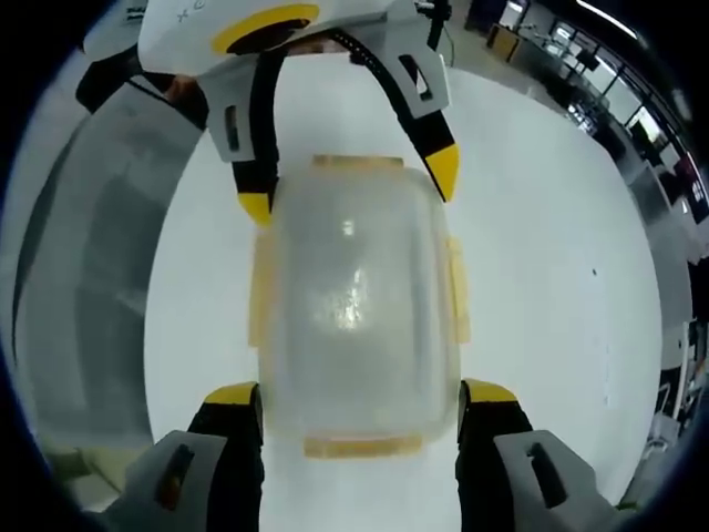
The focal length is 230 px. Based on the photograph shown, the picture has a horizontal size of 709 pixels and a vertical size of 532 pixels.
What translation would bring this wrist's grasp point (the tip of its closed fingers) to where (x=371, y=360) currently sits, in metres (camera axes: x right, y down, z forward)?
(-0.004, -0.004, 0.001)

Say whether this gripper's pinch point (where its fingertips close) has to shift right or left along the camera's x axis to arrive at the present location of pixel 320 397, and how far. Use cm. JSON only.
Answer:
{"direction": "left", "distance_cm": 3.3}

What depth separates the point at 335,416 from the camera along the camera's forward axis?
0.381 ft

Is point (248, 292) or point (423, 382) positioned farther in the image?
point (248, 292)

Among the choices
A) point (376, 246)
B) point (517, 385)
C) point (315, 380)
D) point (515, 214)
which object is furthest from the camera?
point (515, 214)

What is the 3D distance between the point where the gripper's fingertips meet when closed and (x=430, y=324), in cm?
4.2

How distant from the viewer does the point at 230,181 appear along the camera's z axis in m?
0.221

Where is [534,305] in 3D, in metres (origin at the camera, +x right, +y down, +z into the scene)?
(0.190, 0.035, 0.200)

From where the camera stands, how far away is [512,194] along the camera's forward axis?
0.241 metres

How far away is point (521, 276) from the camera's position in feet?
0.683

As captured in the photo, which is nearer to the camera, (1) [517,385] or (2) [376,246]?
(2) [376,246]

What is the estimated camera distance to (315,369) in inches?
4.93

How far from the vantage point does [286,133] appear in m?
0.246

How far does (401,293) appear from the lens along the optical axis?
142mm

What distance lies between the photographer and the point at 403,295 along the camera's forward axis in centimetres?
14.2

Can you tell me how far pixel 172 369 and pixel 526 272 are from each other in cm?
38.1

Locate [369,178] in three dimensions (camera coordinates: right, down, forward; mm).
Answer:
(8, -66, 156)

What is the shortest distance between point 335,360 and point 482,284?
157 millimetres

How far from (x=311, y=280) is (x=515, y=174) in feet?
1.012

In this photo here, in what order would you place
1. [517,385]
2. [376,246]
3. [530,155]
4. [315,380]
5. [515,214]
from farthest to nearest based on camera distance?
1. [530,155]
2. [515,214]
3. [517,385]
4. [376,246]
5. [315,380]

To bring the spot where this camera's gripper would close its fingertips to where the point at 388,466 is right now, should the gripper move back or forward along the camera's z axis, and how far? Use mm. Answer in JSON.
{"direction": "forward", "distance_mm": 23}

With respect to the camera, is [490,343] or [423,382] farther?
[490,343]

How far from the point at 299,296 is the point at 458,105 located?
1.278ft

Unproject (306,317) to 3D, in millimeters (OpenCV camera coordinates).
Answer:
(-30, 26, 133)

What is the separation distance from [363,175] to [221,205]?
0.160 meters

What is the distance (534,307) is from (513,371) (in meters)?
0.073

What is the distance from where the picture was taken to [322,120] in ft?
0.841
